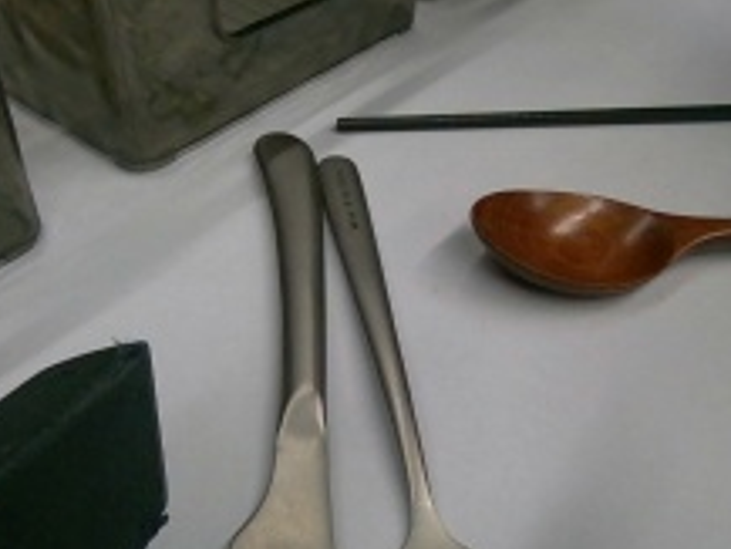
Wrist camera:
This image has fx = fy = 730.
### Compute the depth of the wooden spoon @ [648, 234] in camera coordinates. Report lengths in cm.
About 21.6 centimetres.

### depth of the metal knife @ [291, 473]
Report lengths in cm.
Approximately 16.5 centimetres.

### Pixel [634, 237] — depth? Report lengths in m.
Depth: 0.215 metres.

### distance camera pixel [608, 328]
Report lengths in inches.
About 8.0 inches.

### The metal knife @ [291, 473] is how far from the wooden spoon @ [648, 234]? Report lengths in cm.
12.8 centimetres or so.

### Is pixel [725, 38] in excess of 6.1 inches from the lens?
Yes

